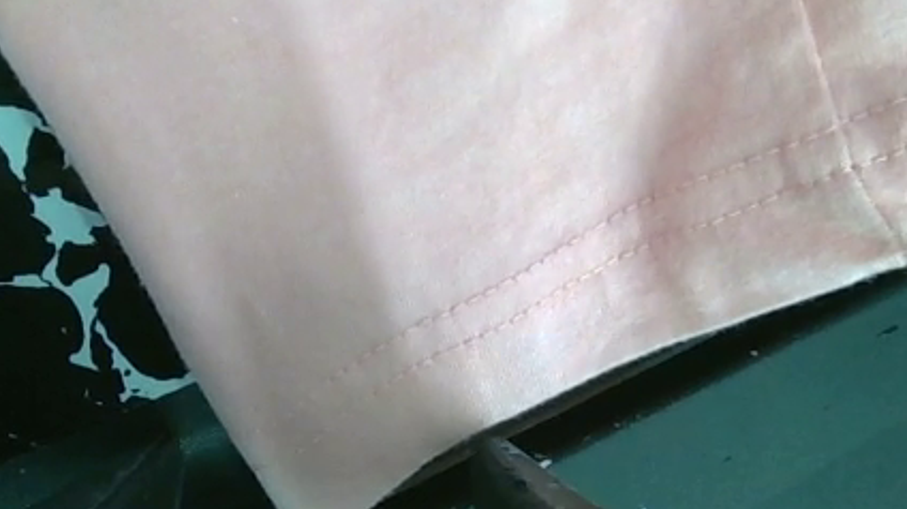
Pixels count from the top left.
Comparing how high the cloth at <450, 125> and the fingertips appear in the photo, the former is higher.
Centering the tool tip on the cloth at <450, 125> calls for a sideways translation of 0.019 m to the right.
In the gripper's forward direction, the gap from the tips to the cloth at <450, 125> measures 0.025 m.
